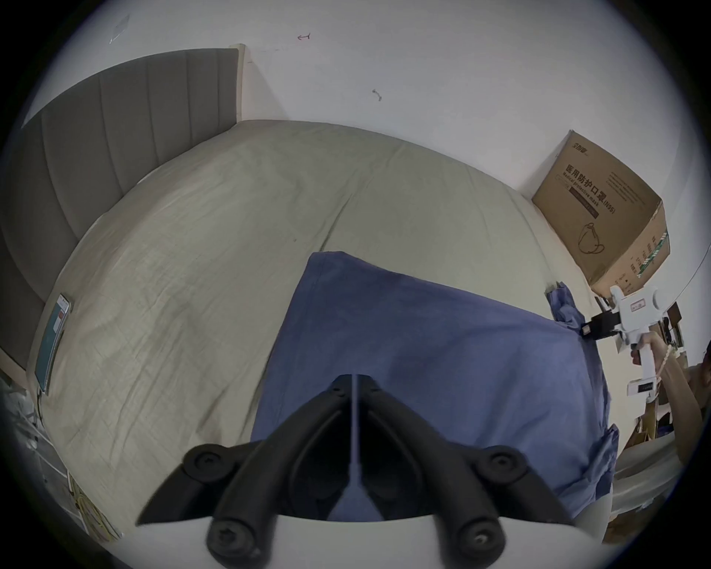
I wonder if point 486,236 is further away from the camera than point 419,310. Yes
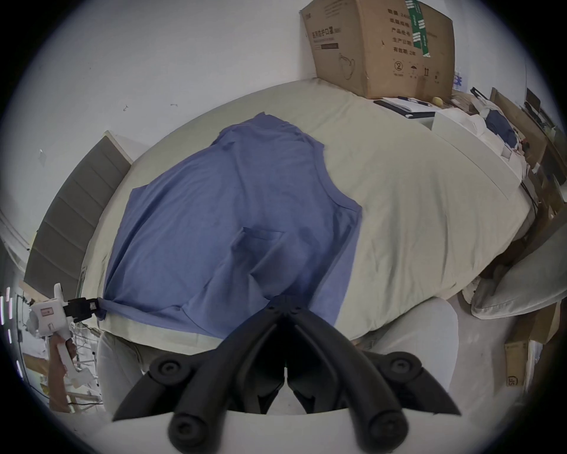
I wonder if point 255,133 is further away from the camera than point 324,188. Yes
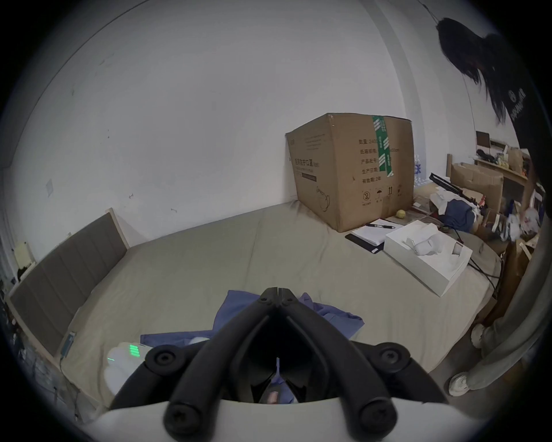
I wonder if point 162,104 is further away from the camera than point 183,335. Yes
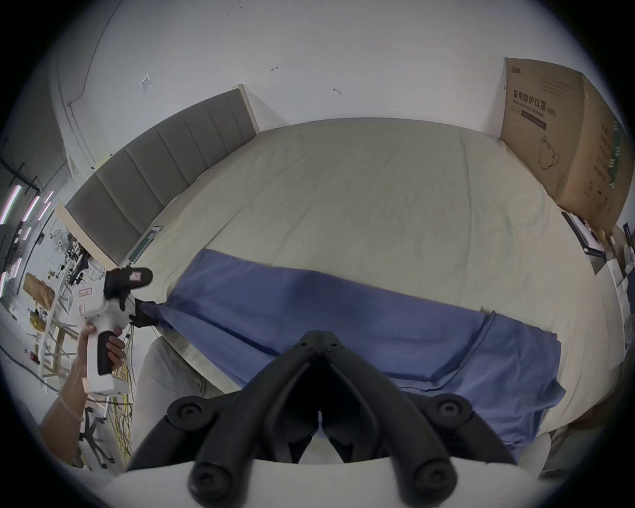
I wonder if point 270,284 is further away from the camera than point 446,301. Yes
